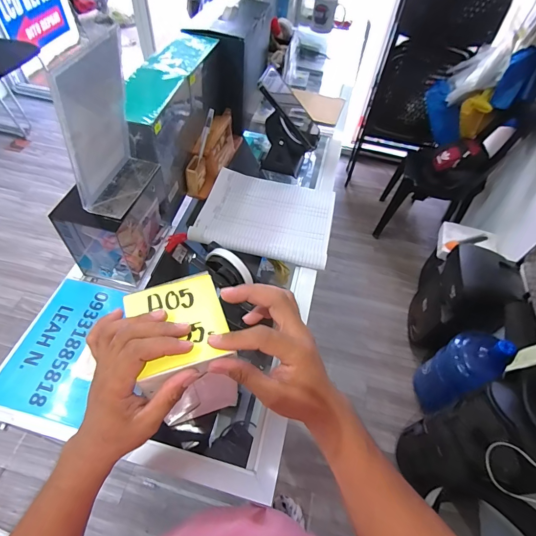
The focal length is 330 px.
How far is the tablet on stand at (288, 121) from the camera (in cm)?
67.9
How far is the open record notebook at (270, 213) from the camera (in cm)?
64.3
